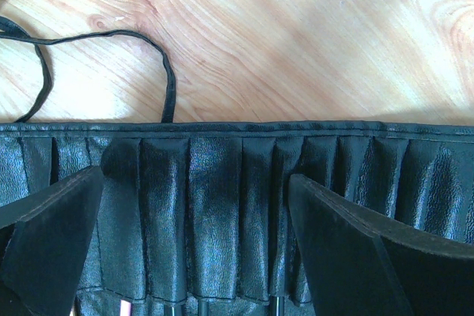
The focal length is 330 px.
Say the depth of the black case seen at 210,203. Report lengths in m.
0.143 m
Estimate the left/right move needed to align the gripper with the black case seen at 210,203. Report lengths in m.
right: 0.007 m
